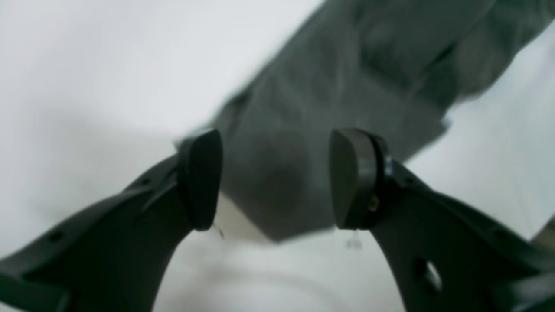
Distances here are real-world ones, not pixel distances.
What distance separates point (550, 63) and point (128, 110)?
34.4 centimetres

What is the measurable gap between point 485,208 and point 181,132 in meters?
0.264

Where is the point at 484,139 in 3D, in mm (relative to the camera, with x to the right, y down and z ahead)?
(161, -15, 186)

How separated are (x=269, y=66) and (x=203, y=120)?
70 mm

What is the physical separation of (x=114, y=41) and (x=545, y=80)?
1.160 feet

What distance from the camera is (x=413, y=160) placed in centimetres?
19.4

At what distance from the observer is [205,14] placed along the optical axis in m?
0.192

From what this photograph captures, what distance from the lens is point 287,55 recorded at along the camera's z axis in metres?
0.187

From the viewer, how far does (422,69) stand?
186mm

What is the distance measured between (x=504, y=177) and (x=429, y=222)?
0.618 ft

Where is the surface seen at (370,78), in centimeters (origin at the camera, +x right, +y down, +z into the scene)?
(7.3, -6.6, 19.3)

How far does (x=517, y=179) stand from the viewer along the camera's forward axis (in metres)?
0.189

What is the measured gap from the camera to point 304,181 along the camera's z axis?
0.644ft

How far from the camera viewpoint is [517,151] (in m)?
0.186

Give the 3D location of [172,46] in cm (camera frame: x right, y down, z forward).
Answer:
(-9.3, -9.5, 19.8)

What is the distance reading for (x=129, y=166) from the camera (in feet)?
0.689

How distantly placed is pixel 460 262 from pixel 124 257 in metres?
0.085

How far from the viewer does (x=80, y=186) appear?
0.218m
